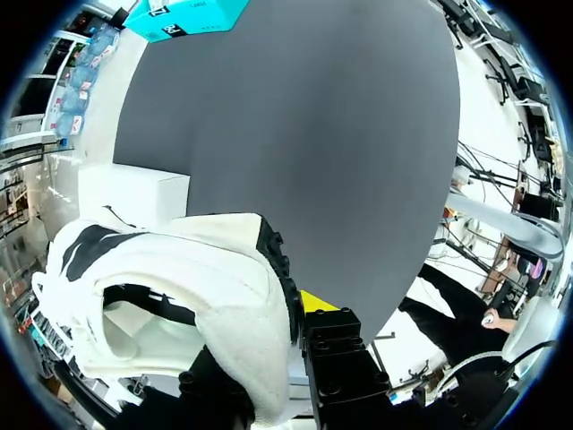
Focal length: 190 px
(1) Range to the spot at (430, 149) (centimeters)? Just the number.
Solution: 36.1
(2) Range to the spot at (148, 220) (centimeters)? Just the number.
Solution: 27.7
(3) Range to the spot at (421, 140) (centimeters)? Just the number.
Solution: 35.6
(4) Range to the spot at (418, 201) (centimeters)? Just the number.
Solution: 40.1
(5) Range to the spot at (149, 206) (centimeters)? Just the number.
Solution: 26.9
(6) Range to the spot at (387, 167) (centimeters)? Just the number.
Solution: 38.2
